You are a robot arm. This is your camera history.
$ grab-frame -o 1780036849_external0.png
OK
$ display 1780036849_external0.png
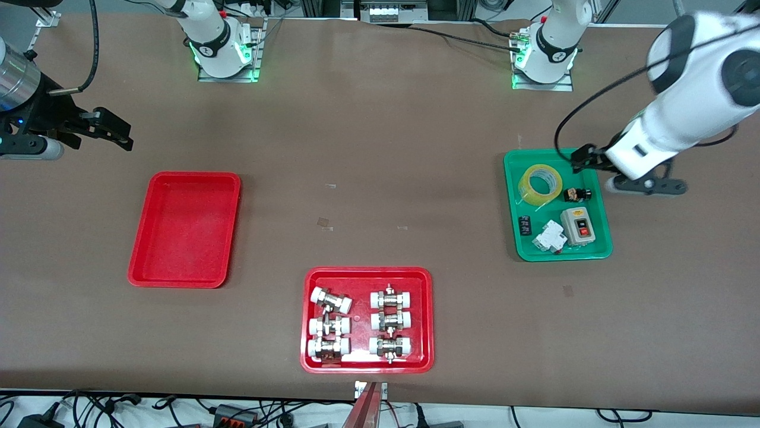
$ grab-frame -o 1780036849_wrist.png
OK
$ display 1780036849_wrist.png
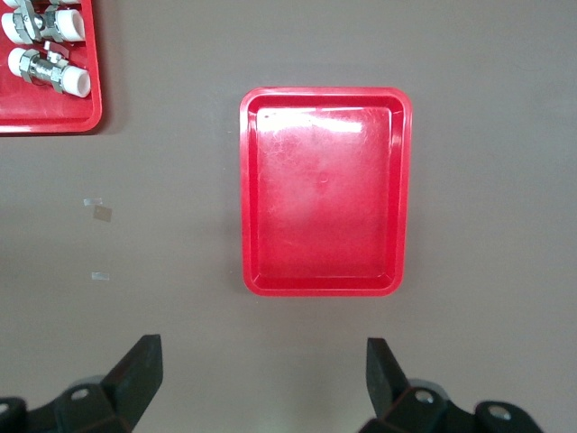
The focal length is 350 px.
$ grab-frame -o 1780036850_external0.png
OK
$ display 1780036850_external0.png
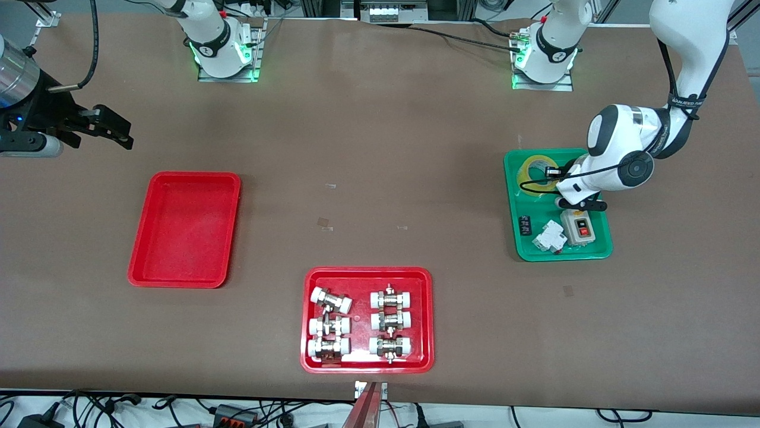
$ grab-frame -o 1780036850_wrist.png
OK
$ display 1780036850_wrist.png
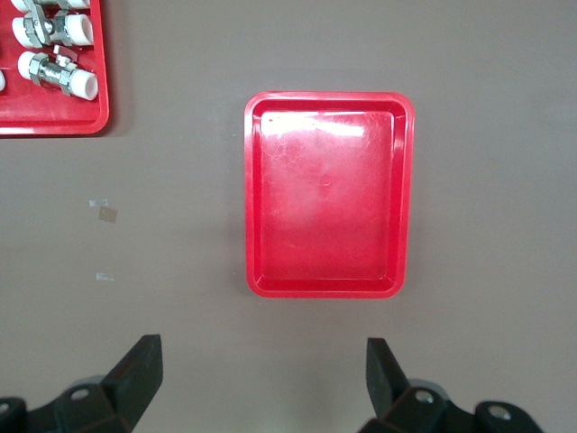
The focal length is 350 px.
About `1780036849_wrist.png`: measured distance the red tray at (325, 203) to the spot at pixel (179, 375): 415 mm
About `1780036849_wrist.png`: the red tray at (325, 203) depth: 585 mm
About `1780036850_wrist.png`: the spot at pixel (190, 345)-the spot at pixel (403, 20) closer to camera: The spot at pixel (403, 20)
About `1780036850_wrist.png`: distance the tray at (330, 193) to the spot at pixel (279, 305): 218 mm
